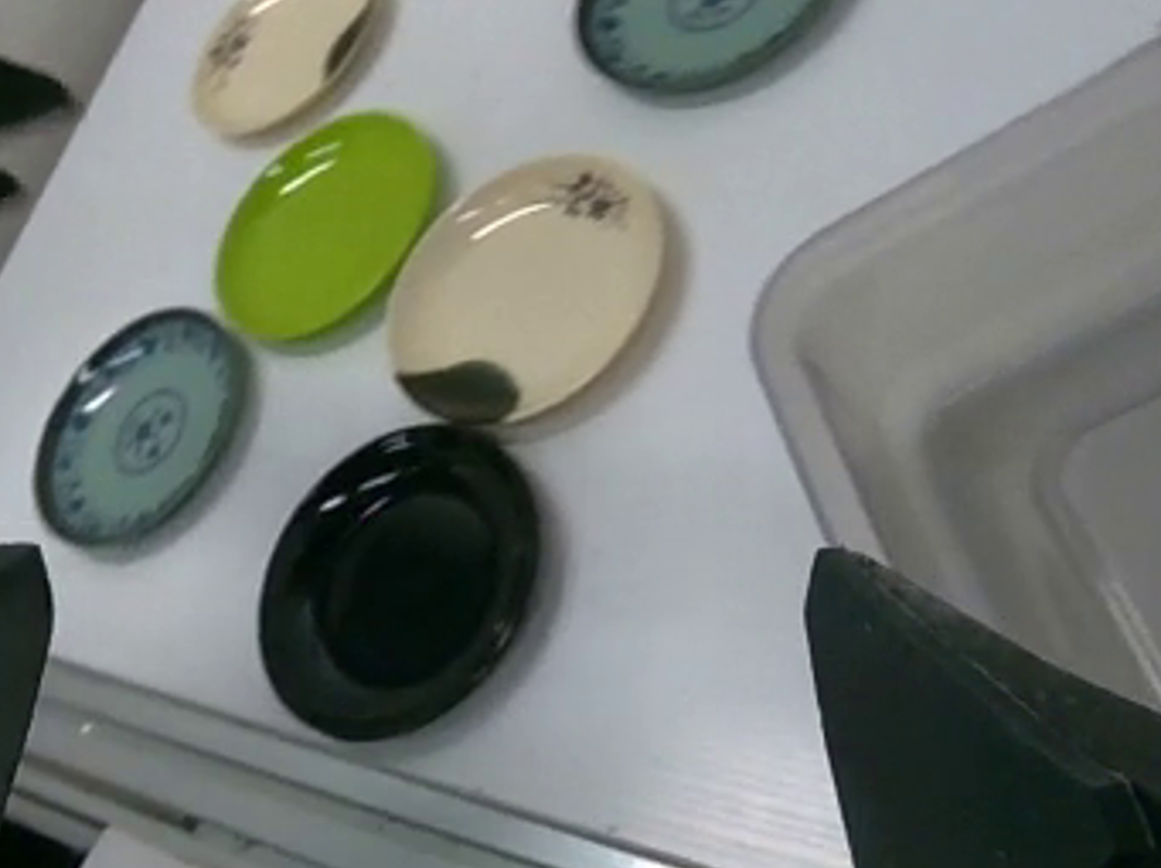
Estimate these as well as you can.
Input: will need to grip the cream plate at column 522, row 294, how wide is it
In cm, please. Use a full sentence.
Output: In reality, the cream plate at column 522, row 294 is 15.1 cm wide.
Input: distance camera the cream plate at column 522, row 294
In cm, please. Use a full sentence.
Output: The camera sees the cream plate at column 522, row 294 at a depth of 65.6 cm.
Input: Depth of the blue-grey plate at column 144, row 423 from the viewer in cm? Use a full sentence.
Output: The distance from the camera to the blue-grey plate at column 144, row 423 is 77.0 cm.
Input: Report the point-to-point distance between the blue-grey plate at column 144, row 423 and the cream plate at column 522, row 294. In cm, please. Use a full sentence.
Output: Taking depth into account, the blue-grey plate at column 144, row 423 and the cream plate at column 522, row 294 are 25.0 cm apart.
